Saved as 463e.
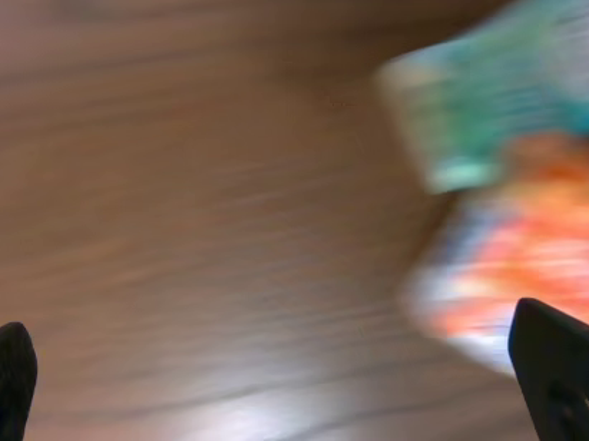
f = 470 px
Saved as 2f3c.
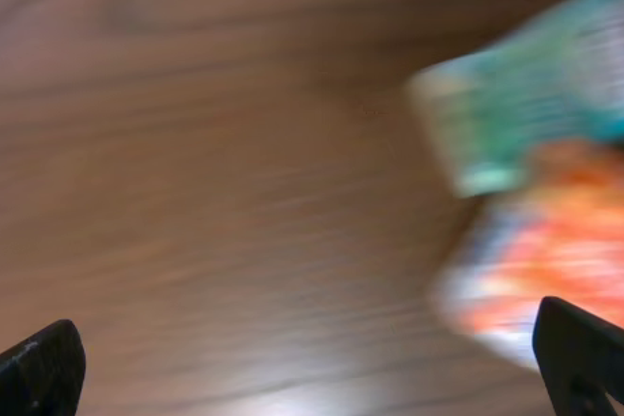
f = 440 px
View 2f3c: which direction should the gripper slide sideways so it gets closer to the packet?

right

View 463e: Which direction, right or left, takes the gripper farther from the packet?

left

